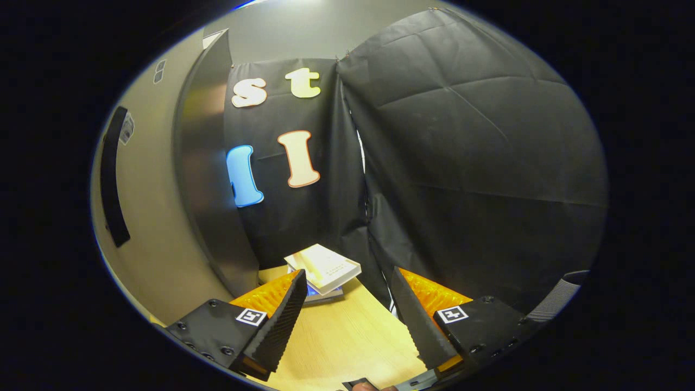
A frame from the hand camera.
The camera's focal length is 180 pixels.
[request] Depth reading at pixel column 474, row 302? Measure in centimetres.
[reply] about 6.1 cm
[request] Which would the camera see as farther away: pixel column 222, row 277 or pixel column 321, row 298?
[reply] pixel column 321, row 298
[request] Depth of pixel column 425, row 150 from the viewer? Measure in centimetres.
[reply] about 50.7 cm
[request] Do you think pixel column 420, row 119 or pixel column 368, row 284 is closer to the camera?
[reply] pixel column 420, row 119
